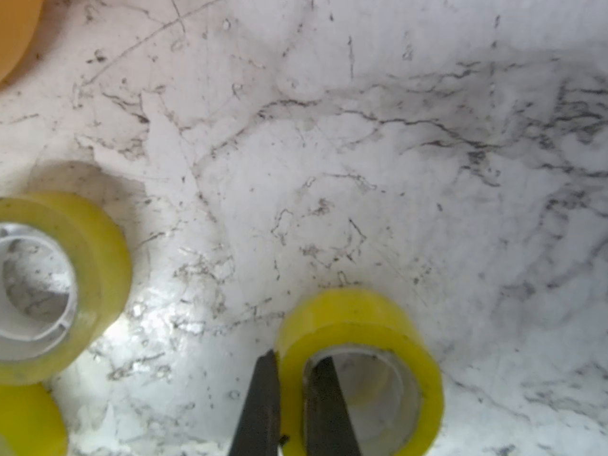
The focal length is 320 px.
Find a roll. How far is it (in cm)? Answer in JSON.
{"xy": [24, 263], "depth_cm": 10.3}
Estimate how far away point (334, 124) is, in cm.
10.4
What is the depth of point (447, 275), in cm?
10.9
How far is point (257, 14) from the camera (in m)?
0.101
